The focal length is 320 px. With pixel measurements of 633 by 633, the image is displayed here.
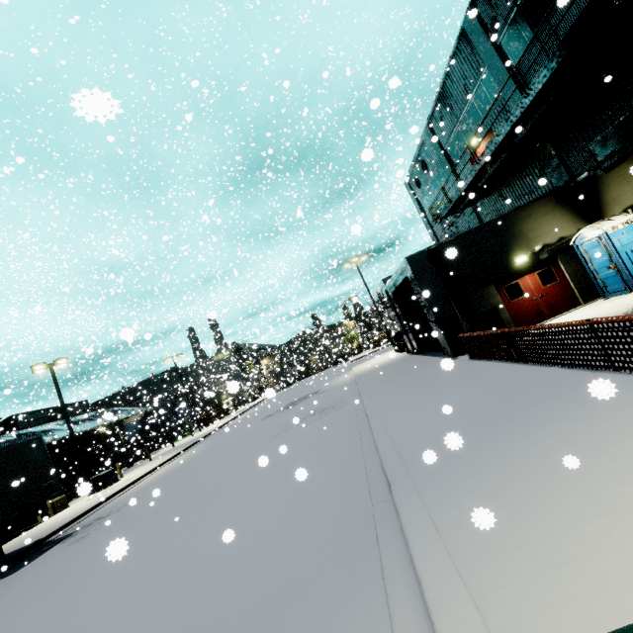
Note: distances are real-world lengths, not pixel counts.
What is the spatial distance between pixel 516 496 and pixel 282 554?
3.57 m

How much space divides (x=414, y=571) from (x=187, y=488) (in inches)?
465

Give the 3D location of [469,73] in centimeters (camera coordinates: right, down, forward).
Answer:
(841, -1337, 1742)

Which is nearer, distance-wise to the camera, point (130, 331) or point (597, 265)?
point (130, 331)

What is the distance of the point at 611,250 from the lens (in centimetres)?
1184

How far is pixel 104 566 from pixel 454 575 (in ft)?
30.2

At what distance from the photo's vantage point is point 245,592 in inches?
174

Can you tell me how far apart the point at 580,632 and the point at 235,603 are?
4.03 metres

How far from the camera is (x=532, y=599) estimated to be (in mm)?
2373

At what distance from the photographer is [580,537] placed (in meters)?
2.72

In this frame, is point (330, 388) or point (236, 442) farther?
point (330, 388)

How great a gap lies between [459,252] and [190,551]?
46.8 feet

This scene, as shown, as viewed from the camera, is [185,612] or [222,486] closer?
[185,612]

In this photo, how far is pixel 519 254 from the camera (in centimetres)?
1409

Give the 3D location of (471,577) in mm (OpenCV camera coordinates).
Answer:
(1373, 2311, 2807)

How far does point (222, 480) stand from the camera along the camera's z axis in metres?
11.4

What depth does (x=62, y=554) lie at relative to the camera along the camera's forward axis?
35.6 feet

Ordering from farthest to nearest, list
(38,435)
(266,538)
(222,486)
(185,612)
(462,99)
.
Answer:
(462,99), (38,435), (222,486), (266,538), (185,612)

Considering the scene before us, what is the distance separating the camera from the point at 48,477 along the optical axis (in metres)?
13.6

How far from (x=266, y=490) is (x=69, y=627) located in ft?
13.7

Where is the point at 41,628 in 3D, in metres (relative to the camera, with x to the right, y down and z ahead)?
(-5.28, 5.98, 6.07)

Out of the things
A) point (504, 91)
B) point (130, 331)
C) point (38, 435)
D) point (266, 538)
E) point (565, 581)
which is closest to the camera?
point (565, 581)

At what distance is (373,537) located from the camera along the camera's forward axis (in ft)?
14.4
